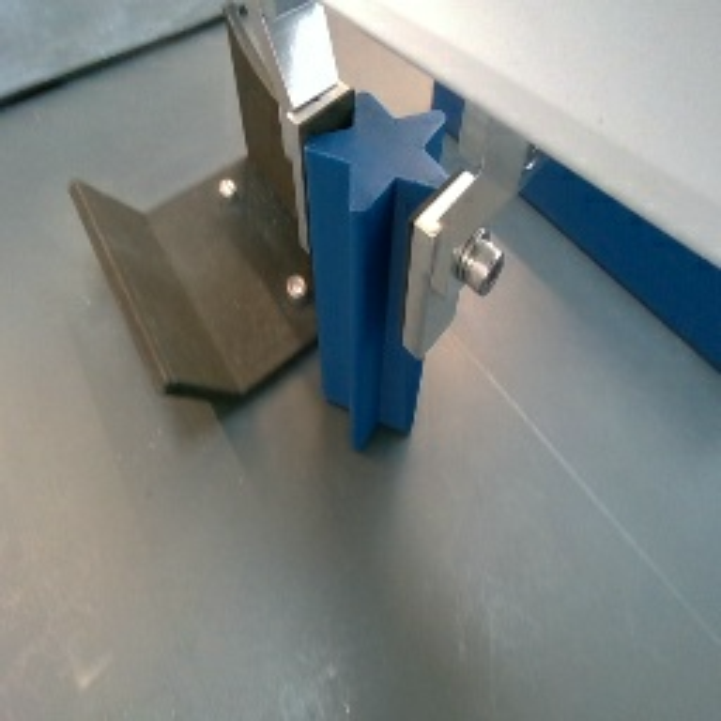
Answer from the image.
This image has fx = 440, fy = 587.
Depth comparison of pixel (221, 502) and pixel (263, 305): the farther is pixel (263, 305).
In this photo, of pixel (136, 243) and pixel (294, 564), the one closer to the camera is pixel (294, 564).
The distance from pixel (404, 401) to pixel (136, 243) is 5.9 in.
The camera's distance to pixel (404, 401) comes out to 7.2 in.
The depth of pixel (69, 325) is 9.0 in.
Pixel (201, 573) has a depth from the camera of 6.8 in.
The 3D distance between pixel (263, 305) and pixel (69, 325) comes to 4.1 in.
